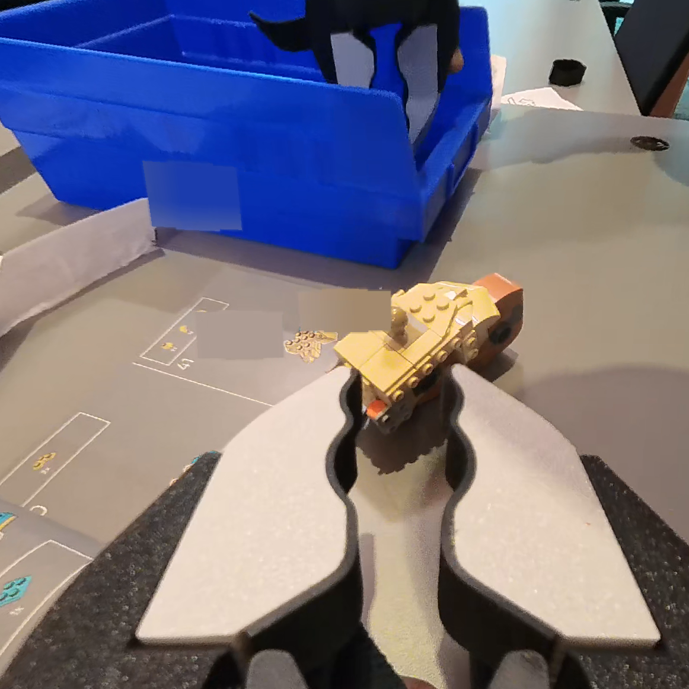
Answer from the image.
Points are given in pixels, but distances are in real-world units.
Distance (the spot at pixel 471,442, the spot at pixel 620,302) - 244 mm
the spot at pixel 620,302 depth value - 282 mm
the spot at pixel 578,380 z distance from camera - 236 mm
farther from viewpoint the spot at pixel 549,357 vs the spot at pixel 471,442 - the spot at pixel 549,357
